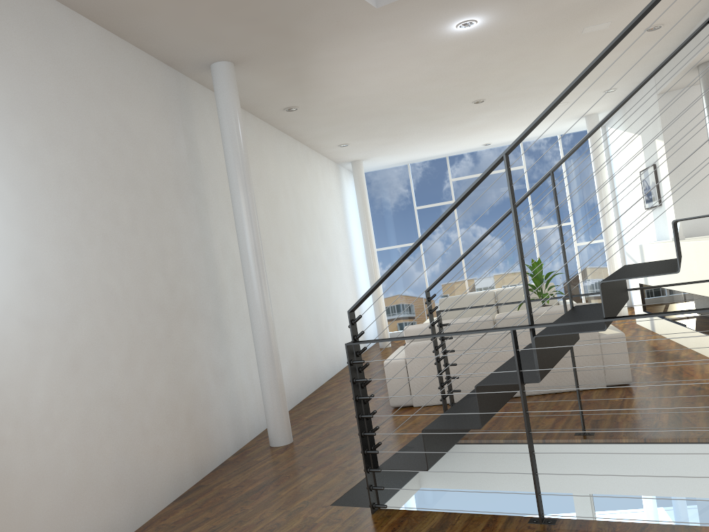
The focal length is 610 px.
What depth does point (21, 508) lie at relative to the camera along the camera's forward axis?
2.15 meters

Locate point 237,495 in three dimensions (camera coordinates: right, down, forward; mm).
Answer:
(-575, 1046, 3008)

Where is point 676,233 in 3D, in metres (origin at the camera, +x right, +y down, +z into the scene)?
(1.16, -0.18, 2.21)

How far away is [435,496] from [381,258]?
3.46 meters

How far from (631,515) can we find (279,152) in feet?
13.0

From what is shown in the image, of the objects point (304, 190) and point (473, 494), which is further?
point (473, 494)

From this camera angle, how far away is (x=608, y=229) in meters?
7.17

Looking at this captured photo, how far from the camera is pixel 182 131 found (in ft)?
12.4

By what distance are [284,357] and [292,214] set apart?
56.9 inches

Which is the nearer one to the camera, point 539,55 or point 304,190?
point 539,55

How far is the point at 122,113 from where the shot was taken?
314 cm

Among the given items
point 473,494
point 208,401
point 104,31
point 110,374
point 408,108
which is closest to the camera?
point 110,374

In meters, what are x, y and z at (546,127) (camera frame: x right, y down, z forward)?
(2.35, -1.90, 7.52)

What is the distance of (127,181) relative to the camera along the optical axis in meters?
3.09

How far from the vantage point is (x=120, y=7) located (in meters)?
2.91

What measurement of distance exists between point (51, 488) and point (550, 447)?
2.29m

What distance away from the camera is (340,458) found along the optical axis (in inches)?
132

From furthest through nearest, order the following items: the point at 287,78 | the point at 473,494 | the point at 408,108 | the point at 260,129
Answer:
the point at 473,494
the point at 408,108
the point at 260,129
the point at 287,78

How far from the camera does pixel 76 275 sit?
103 inches

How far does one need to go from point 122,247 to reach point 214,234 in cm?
106

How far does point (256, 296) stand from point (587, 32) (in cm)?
293

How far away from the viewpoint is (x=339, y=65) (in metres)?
4.18

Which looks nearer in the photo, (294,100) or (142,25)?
(142,25)
